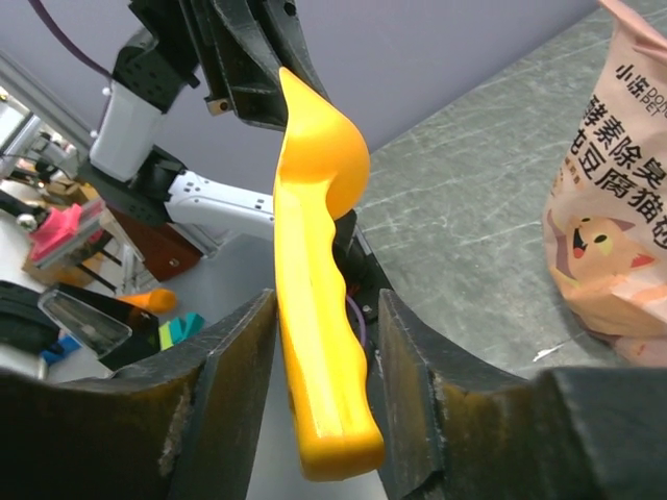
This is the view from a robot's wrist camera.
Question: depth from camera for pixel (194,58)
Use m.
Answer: 0.367 m

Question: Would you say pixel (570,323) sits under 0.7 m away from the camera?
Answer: yes

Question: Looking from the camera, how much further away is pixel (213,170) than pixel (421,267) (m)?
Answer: 0.173 m

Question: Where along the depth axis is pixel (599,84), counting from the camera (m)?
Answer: 0.360 m

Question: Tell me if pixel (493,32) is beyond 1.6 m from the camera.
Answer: no

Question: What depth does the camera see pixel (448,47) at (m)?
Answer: 0.777 m

